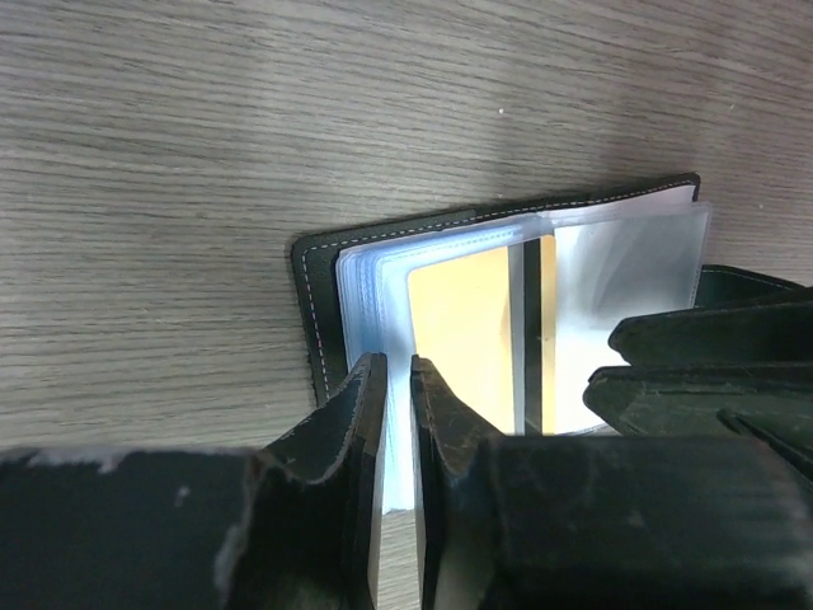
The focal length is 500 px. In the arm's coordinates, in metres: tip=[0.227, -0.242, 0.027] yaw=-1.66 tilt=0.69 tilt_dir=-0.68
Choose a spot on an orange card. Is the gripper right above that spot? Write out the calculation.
Orange card: pixel (465, 333)
Spot straight below the gripper: (377, 350)
Offset right in the picture ≈ 0.027 m
Offset up in the picture ≈ 0.004 m
Picture right, in the arm's axes = (cos(yaw), sin(yaw)) = (cos(-1.66), sin(-1.66)) = (-0.089, -0.996)
Picture up, in the arm's axes = (-sin(yaw), cos(yaw)) = (0.996, -0.089)
Move = offset right × picture right + offset up × picture up = 0.027 × (-0.089, -0.996) + 0.004 × (0.996, -0.089) = (0.002, -0.027) m
Target = tip + move = (0.227, -0.242) + (0.002, -0.027) = (0.229, -0.269) m
Length of the move = √(0.002² + (-0.027)²) = 0.027 m
Lined up (within 0.02 m)? 0.027 ≥ 0.02, so no
